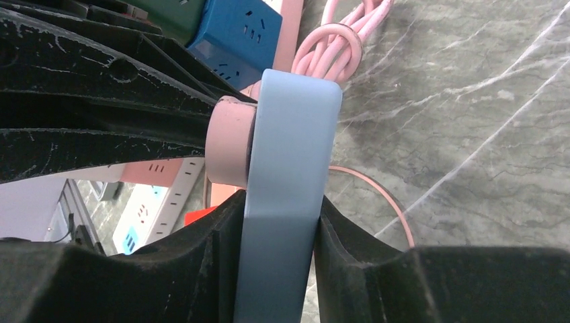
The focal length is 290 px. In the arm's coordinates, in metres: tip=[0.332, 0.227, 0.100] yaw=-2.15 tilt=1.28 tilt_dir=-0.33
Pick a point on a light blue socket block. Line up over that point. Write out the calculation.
Light blue socket block: pixel (300, 99)
Spot straight below the gripper: (359, 214)
Offset right in the picture: about 0.048 m, ignoring height (the point only appears left of the landing spot because of the viewpoint)
Offset up in the picture: about 0.020 m
Picture right, in the arm's axes = (cos(yaw), sin(yaw)) = (cos(-2.15), sin(-2.15)) = (-0.547, -0.837)
Picture up, in the arm's axes = (-sin(yaw), cos(yaw)) = (0.837, -0.547)
Move = offset right * picture right + offset up * picture up = 0.048 * (-0.547, -0.837) + 0.020 * (0.837, -0.547) = (-0.010, -0.051) m
Goal = tip + move = (0.332, 0.227) + (-0.010, -0.051) = (0.322, 0.176) m
Length of the move = sqrt((-0.010)^2 + (-0.051)^2) = 0.052 m
Lined up before moving (within 0.02 m)? 0.052 >= 0.02, so no
